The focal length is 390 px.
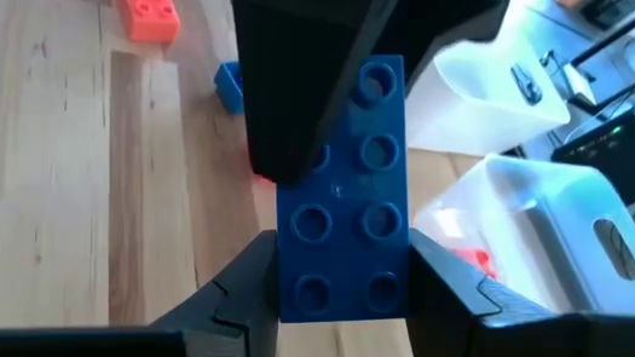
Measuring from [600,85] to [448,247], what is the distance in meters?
3.984

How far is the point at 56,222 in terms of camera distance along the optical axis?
19.0 cm

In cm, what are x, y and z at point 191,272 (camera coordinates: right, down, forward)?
(-7.0, 5.3, 21.5)

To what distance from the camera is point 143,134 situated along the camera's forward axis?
0.782 feet

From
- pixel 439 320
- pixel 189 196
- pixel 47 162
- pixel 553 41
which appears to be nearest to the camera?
pixel 439 320

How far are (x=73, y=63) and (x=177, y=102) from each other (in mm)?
66

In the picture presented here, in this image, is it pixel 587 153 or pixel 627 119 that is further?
pixel 587 153

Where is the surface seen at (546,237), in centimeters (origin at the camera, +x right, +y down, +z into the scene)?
(23.8, 6.2, 41.7)

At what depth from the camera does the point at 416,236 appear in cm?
9.9

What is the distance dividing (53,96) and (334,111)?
21.0 cm

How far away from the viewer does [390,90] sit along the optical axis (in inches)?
3.67

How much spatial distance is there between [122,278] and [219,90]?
146 millimetres

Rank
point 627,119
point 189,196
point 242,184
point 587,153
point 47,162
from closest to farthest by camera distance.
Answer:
point 47,162
point 189,196
point 242,184
point 627,119
point 587,153

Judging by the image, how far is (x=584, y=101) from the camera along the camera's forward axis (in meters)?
3.277

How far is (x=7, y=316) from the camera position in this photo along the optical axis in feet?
0.534

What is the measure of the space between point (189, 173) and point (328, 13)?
0.191m

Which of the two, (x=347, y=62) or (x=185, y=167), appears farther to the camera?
(x=185, y=167)

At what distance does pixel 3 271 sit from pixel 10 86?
10.5 cm

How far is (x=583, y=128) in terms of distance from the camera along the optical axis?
312.1 cm

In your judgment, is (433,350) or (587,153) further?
(587,153)

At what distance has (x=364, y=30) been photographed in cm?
7.3

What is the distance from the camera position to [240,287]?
0.232 feet

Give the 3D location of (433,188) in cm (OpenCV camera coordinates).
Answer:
(10.8, 0.9, 37.1)
